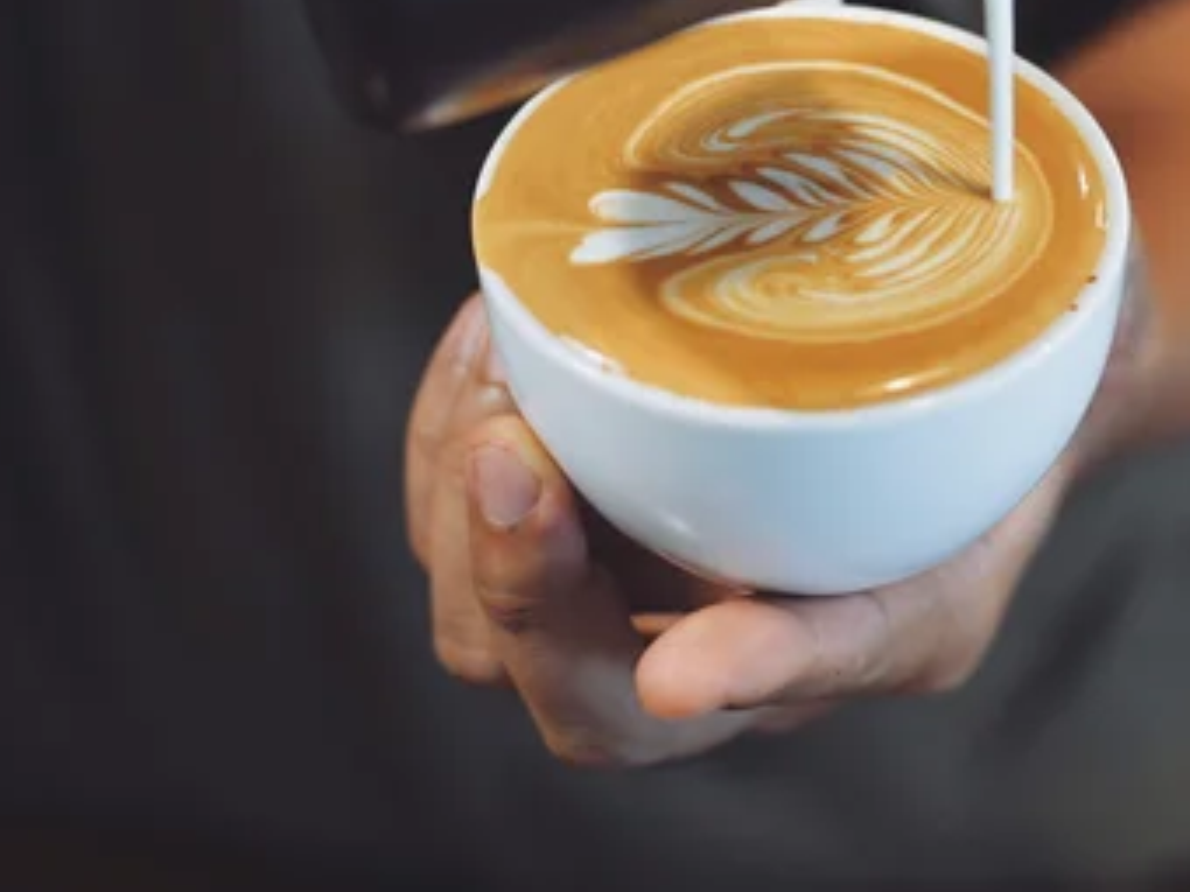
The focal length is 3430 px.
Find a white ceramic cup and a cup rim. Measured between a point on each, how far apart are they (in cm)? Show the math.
White ceramic cup: at (820, 459), depth ≈ 52.3 cm
Cup rim: at (883, 407), depth ≈ 52.7 cm
Difference across the image ≈ 1.2 cm
Depth difference = 52.7 - 52.3 = 0.4 cm
Distance = √(difference across the image² + depth difference²) = √(1.2² + 0.4²) = 1.3 cm
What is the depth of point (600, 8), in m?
0.485
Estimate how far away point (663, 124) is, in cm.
58.7
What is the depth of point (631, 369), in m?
0.530
